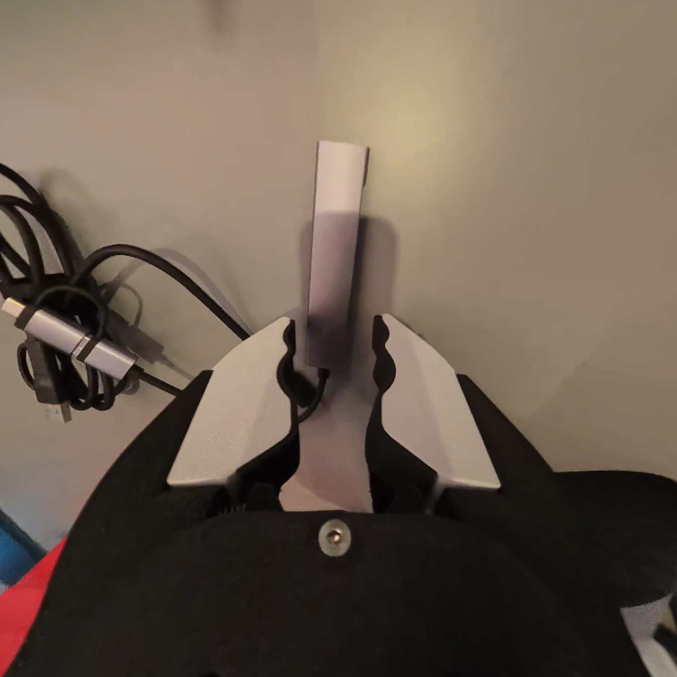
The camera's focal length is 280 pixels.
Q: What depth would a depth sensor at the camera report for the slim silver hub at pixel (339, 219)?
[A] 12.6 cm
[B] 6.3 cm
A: [A] 12.6 cm
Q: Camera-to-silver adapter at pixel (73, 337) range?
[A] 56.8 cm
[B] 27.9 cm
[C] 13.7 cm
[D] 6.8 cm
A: [C] 13.7 cm
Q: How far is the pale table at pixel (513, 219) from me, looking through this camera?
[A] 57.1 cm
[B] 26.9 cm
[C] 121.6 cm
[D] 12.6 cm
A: [D] 12.6 cm
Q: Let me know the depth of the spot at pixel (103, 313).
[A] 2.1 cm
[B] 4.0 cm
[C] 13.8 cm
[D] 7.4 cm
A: [C] 13.8 cm
